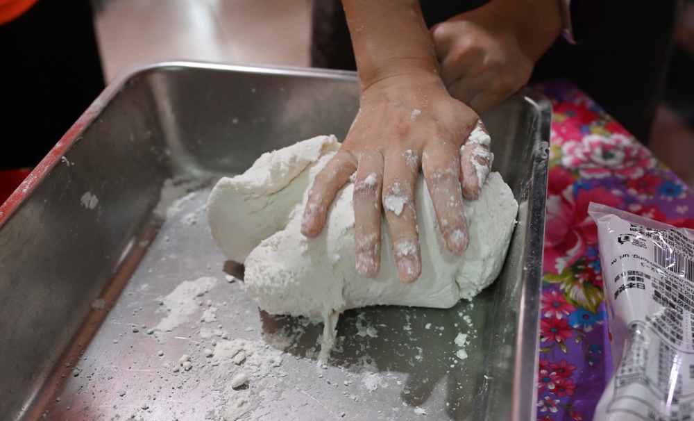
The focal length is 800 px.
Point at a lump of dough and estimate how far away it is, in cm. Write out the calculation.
Pixel: (331, 255)
Edges: (210, 224), (504, 259)
Span in pixels = sqrt((504 - 210)**2 + (259 - 224)**2) = 296 px
Real span ~ 26.0 cm
Distance = focal length * real span / span in pixels = 800 * 26.0 / 296 = 70.3 cm
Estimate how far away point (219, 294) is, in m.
0.760
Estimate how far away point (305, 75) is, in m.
0.842
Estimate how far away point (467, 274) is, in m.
0.698
